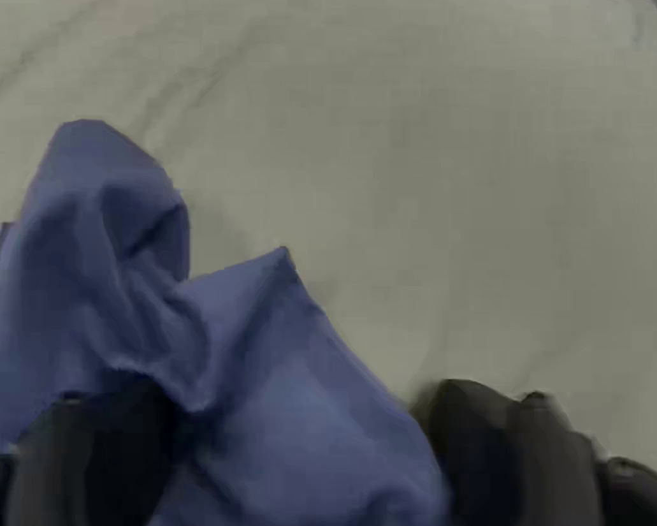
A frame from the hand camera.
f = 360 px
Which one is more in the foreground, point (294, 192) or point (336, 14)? Point (294, 192)
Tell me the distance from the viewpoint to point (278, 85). ~0.162 m
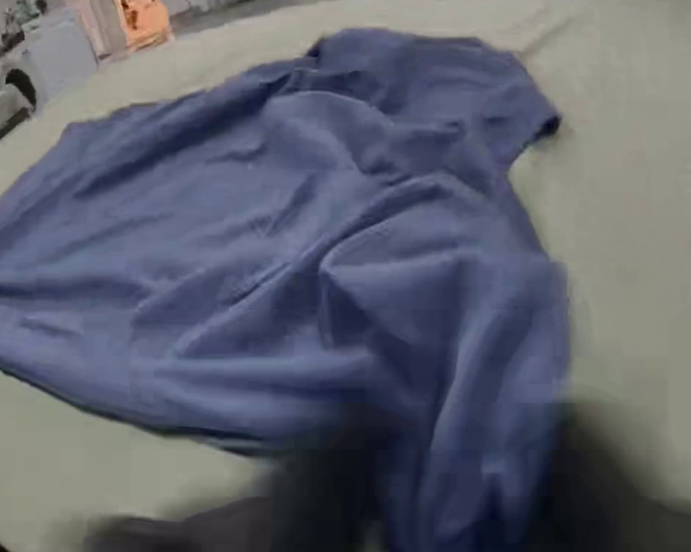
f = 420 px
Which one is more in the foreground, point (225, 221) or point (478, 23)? Point (225, 221)
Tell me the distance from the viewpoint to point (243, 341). ~0.185 m
